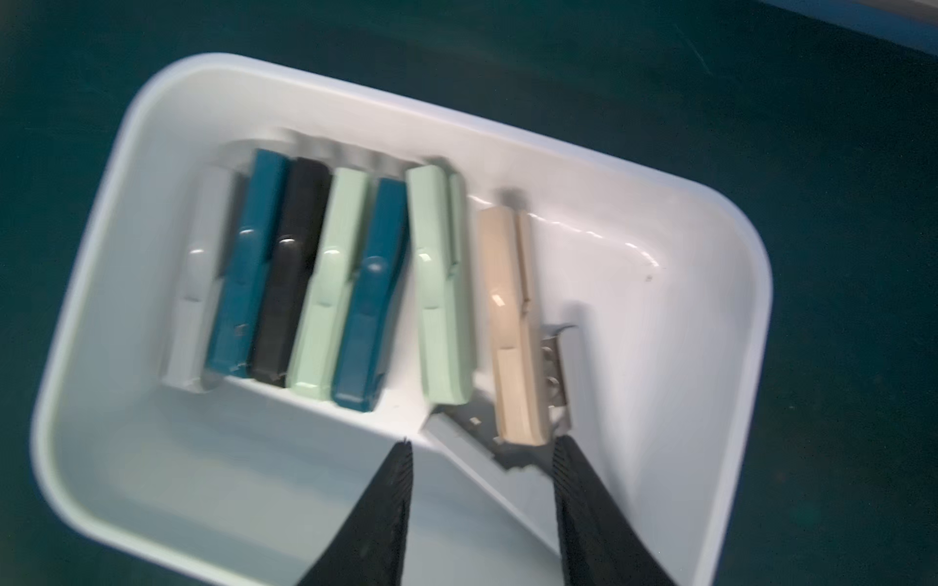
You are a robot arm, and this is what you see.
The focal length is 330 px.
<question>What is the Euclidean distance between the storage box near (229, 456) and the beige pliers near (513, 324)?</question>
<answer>About 0.207m.</answer>
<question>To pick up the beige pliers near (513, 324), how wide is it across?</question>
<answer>About 0.033m.</answer>
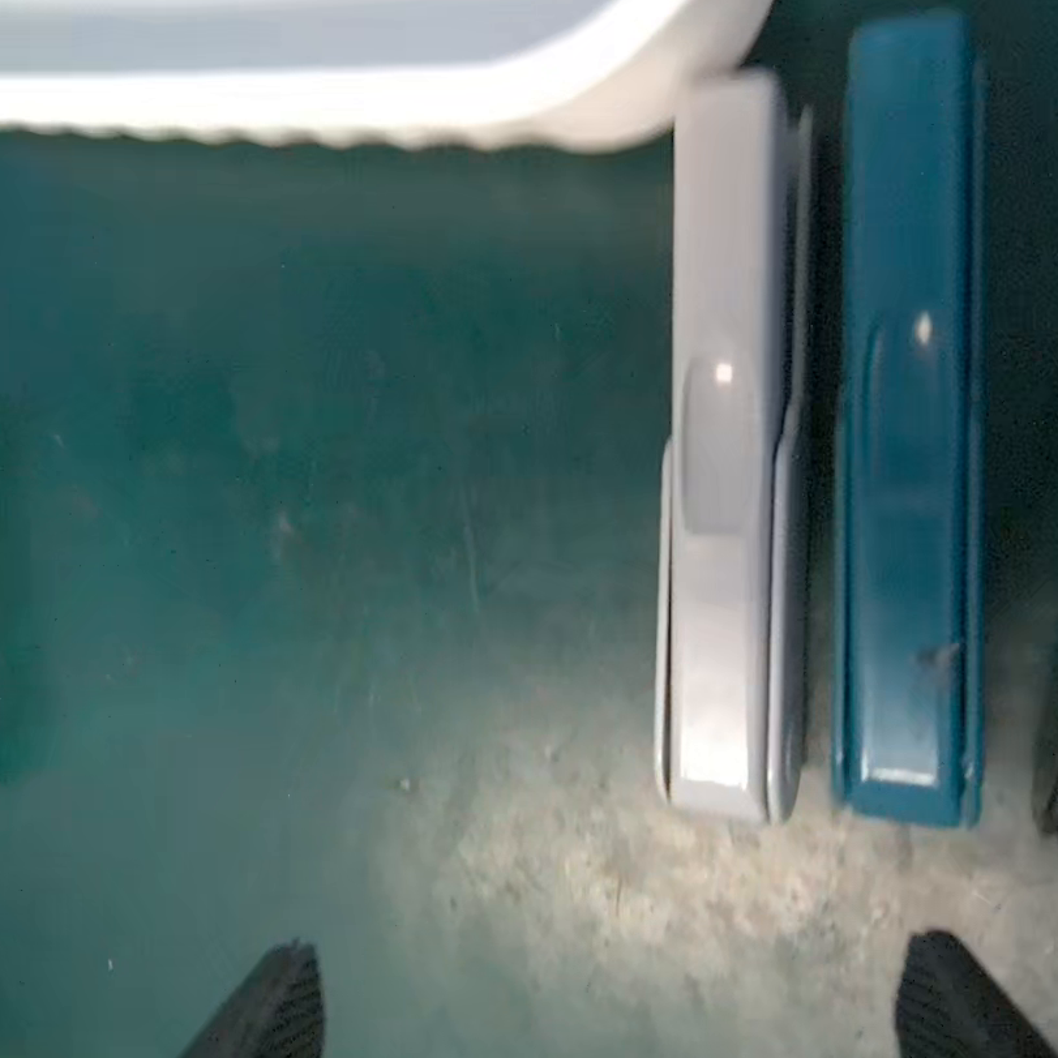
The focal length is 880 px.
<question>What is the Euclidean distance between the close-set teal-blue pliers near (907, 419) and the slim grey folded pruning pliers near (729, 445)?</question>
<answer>About 0.035m.</answer>
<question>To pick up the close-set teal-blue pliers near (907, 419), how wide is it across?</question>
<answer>About 0.024m.</answer>
